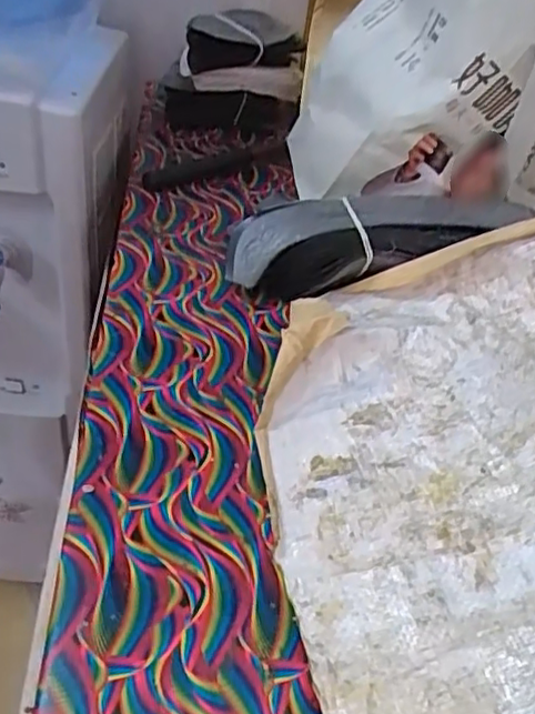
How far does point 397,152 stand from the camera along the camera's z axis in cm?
64.5

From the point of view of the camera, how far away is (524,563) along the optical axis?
0.392 m

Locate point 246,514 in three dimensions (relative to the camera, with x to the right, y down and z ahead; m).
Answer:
(-0.012, 0.096, 0.415)

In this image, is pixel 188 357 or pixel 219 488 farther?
pixel 188 357

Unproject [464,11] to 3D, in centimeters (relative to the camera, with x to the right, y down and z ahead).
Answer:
(17.3, -30.2, 62.1)

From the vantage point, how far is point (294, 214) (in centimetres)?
56.8

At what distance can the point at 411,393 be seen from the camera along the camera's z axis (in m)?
0.507

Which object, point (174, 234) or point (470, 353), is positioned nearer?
point (470, 353)

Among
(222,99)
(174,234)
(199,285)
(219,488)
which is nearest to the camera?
(219,488)

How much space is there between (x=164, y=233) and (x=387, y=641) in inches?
16.38

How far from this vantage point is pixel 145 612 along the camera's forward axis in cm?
35.4

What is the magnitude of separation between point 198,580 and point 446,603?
0.457 ft

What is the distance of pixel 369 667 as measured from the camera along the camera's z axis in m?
0.343

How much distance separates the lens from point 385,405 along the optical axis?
1.638 feet

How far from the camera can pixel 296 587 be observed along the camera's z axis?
0.372 meters

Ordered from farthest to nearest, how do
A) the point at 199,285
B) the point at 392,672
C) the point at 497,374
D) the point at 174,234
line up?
the point at 174,234 → the point at 199,285 → the point at 497,374 → the point at 392,672

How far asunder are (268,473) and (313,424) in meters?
0.058

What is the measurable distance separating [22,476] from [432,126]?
643 millimetres

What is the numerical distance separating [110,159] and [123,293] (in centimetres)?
25.1

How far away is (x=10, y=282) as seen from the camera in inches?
29.21

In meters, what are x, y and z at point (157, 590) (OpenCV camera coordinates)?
(-0.059, 0.125, 0.365)

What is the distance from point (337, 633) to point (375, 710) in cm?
4.5

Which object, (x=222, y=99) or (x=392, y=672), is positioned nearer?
(x=392, y=672)
